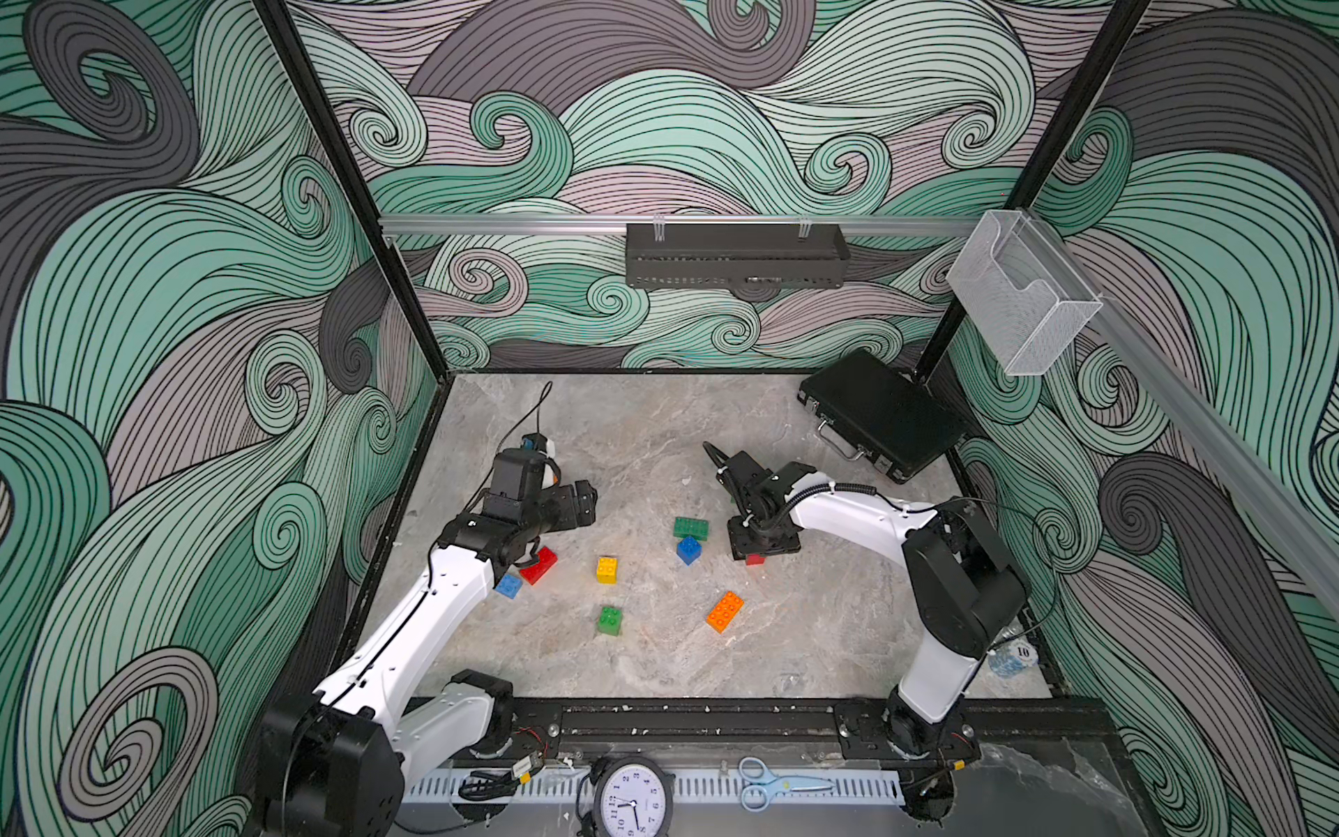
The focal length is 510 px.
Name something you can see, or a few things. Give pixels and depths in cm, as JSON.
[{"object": "yellow square lego brick", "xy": [607, 568], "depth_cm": 88.0}, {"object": "green square lego brick", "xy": [609, 620], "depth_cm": 82.1}]
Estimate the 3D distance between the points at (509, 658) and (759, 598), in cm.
43.0
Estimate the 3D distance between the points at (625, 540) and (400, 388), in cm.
59.6
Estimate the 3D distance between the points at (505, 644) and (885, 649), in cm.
62.4
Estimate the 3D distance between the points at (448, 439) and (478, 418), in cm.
8.0
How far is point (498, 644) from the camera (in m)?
0.835
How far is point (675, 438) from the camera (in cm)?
111.2
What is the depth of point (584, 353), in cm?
124.0
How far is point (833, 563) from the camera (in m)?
0.925
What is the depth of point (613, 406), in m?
1.178
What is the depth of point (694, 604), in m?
0.875
